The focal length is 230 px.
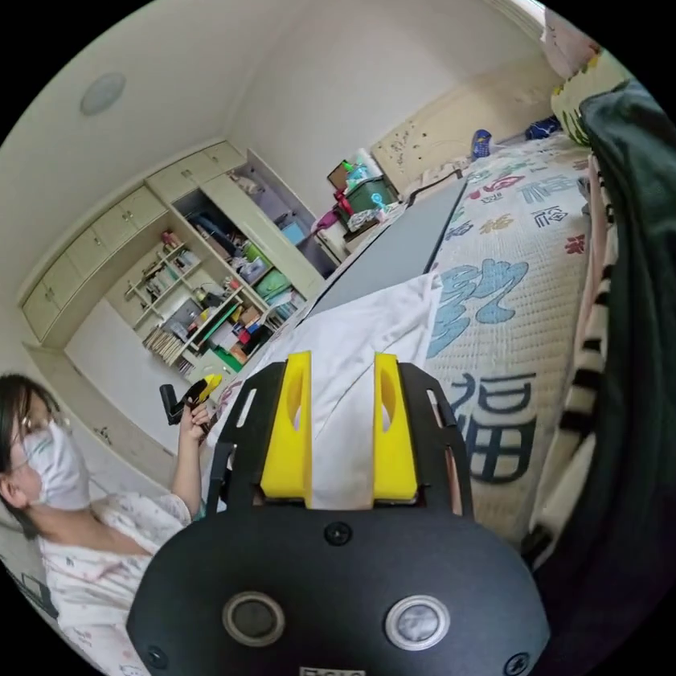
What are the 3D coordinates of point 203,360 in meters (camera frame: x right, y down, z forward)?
(-2.009, 0.294, 3.040)

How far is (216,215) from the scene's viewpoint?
346.8cm

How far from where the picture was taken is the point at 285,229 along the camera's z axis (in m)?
4.08

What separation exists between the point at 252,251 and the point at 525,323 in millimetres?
4157

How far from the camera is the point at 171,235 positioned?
3.31 metres

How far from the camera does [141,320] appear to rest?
118.00 inches

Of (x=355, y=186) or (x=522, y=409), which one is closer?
(x=522, y=409)

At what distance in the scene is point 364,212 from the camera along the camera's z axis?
271.6 centimetres

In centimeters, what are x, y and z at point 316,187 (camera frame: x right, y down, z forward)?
(-37.8, -261.7, 349.9)

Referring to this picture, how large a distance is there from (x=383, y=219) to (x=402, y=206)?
0.888 feet

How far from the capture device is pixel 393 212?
87.78 inches

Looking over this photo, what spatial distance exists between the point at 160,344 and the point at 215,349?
35.59 inches

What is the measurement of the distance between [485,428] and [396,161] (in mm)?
3403

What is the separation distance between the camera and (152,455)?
2.47 meters

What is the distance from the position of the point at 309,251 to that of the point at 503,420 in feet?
14.96

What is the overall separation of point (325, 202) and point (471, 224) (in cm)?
375.6

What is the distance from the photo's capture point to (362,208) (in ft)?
9.23

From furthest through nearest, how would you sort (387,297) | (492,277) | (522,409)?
(387,297)
(492,277)
(522,409)

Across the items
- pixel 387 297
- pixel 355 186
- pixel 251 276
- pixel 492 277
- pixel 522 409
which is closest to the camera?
pixel 522 409

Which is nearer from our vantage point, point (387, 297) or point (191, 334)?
point (387, 297)

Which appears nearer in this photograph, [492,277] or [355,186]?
[492,277]

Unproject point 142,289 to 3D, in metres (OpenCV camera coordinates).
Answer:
(-3.357, -0.924, 3.041)

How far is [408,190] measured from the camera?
2.25 m
